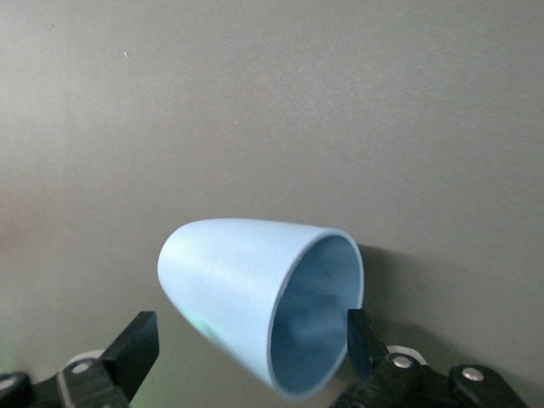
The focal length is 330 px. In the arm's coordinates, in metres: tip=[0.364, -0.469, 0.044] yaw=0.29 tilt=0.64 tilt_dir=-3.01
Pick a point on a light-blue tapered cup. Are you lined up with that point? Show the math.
Light-blue tapered cup: pixel (269, 289)
Where the gripper would land if it went straight down: (275, 321)
Offset right in the image ≈ 0.033 m
Offset up in the image ≈ 0.032 m
Image right, in the arm's axes = (cos(yaw), sin(yaw)) = (cos(0.29), sin(0.29)) = (0.958, 0.286)
Image up, in the arm's axes = (-sin(yaw), cos(yaw)) = (-0.286, 0.958)
Move = offset right * image right + offset up * image up = 0.033 * (0.958, 0.286) + 0.032 * (-0.286, 0.958) = (0.022, 0.040) m
Goal = tip + move = (0.364, -0.469) + (0.022, 0.040) = (0.386, -0.429) m
Length of the move = sqrt(0.022^2 + 0.040^2) = 0.046 m
Lined up (within 0.02 m)? 0.046 >= 0.02, so no
